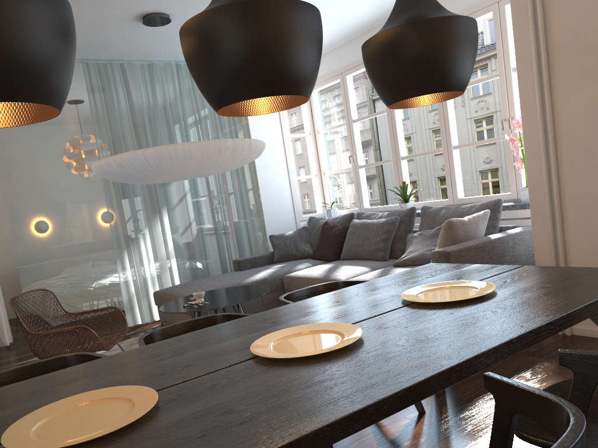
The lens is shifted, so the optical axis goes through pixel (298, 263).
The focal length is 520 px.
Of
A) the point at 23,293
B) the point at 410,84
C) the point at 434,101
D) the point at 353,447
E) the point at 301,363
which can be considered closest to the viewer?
the point at 301,363

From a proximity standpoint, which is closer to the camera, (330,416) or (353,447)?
(330,416)

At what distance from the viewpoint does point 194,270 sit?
5778 mm

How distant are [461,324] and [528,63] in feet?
7.78

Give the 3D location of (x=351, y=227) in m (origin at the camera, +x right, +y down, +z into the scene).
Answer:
(0.53, -0.36, 5.21)

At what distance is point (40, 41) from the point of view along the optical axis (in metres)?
1.05

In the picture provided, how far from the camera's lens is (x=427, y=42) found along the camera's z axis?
1.69 metres

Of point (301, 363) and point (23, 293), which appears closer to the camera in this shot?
point (301, 363)

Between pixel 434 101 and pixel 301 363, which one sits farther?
pixel 434 101

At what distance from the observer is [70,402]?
137 cm

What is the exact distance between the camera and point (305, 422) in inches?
41.7

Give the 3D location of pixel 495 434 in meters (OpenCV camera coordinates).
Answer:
(0.45, 0.40, 1.19)

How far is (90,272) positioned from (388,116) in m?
3.49

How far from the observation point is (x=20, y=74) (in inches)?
40.6

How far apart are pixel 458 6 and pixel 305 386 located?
445 centimetres

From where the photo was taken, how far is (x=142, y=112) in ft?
17.8

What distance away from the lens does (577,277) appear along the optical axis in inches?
76.1

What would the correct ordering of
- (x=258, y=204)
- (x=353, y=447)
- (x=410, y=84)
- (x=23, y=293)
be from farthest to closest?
(x=258, y=204) > (x=23, y=293) > (x=353, y=447) > (x=410, y=84)

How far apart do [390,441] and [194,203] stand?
406 cm

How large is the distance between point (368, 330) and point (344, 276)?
2.72 m

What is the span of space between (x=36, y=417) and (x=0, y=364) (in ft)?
14.0

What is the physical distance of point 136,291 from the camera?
17.8 feet

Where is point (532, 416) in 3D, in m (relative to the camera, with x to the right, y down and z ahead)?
(0.49, 0.32, 1.07)
